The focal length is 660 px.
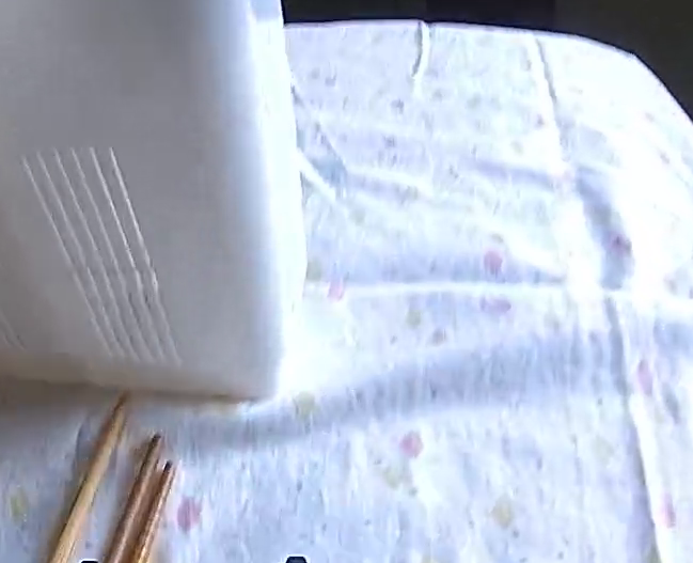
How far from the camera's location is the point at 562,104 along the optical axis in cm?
34.5

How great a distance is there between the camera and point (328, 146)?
0.31 m

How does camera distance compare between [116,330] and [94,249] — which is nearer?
[94,249]

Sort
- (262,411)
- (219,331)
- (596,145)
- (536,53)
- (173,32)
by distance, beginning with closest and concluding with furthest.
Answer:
(173,32)
(219,331)
(262,411)
(596,145)
(536,53)

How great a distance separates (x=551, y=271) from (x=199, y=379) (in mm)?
139

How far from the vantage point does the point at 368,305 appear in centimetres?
23.3

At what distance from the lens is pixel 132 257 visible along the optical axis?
0.16 metres

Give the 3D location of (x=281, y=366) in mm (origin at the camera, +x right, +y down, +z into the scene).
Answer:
(-19, 25, 195)

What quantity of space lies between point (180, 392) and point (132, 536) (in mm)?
51

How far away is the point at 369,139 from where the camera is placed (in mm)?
313

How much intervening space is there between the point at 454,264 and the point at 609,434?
0.281 ft

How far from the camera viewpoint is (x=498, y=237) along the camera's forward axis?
260 millimetres

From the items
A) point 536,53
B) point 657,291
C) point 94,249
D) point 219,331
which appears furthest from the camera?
point 536,53

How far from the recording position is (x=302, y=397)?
0.667ft

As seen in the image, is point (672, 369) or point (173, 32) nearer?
point (173, 32)

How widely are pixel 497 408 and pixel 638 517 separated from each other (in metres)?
0.06

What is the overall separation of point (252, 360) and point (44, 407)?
0.248 feet

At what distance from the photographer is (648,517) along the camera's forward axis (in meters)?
0.17

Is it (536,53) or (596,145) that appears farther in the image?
(536,53)

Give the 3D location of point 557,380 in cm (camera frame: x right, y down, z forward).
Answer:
(7.1, 2.9, 20.9)

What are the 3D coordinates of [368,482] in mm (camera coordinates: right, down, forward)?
(7, 56, 183)

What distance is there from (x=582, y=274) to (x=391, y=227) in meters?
0.08

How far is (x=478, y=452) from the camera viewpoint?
191 millimetres
